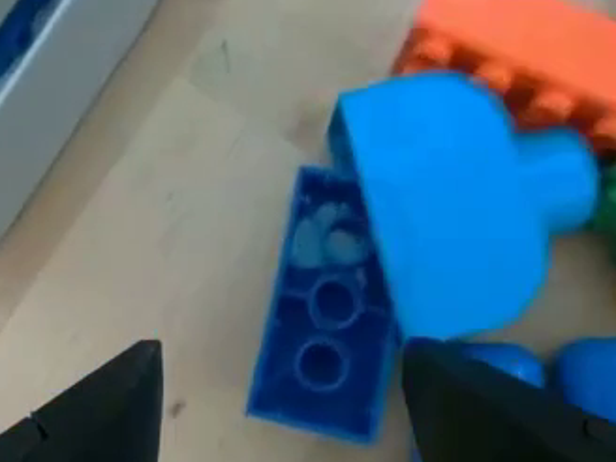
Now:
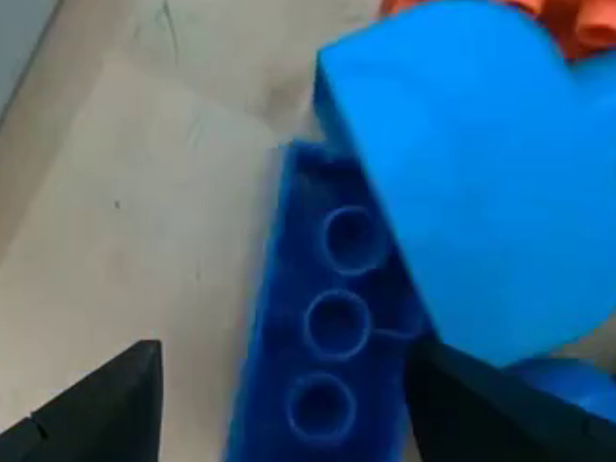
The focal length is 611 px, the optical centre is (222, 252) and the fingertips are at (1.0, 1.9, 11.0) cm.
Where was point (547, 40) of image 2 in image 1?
[505, 116]
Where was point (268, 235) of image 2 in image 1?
[285, 232]
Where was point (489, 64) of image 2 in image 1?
[465, 125]
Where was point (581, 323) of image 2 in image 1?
[501, 315]
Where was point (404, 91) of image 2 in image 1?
[402, 136]
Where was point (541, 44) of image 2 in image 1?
[500, 119]
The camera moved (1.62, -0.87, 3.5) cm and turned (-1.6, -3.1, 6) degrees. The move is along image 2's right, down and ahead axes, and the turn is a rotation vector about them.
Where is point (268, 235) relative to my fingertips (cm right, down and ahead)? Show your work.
In image 1: (285, 232)
Lens distortion: small
Without the rotation = (285, 232) rotated by (1.6, 3.1, -6) degrees = (315, 206)
Disparity in x = 315 - 268 = 47 px
Pixels from centre = 315 - 222 = 93 px
Depth = (focal length * move right - pixels from centre * move ahead) / disparity = (611 * 1.62 - 93 * 3.5) / 47 = (989.82 - 325.5) / 47 = 664.32 / 47 = 14.1 cm
Right of the camera = (x - centre x) * depth / focal length = (268 - 222) * 14.1 / 611 = 1.1 cm
Down from the camera = (y - centre y) * depth / focal length = (235 - 252) * 14.1 / 611 = -0.4 cm
Offset = (right, down, depth) - fingertips = (1.1, -0.4, 14.1) - (1.0, 1.9, 11.0) = (0.1, -2.3, 3.1) cm
Is that point where the fingertips would close? no
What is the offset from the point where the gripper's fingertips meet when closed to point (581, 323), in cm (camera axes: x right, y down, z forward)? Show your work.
In image 1: (501, 315)
Lens distortion: small
Without the rotation = (501, 315) rotated by (1.6, 3.1, -6) degrees = (546, 267)
Disparity in y = 267 - 323 = -56 px
Pixels from centre = 267 - 252 = 15 px
Depth = (focal length * move down - pixels from centre * move ahead) / disparity = (611 * (-0.87) - 15 * 3.5) / (-56) = (-531.57 - 52.5) / (-56) = -584.07 / (-56) = 10.4 cm
Right of the camera = (x - centre x) * depth / focal length = (581 - 222) * 10.4 / 611 = 6.1 cm
Down from the camera = (y - centre y) * depth / focal length = (323 - 252) * 10.4 / 611 = 1.2 cm
Offset = (right, down, depth) - fingertips = (6.1, 1.2, 10.4) - (1.0, 1.9, 11.0) = (5.1, -0.7, -0.6) cm
Is that point where the fingertips would close? no
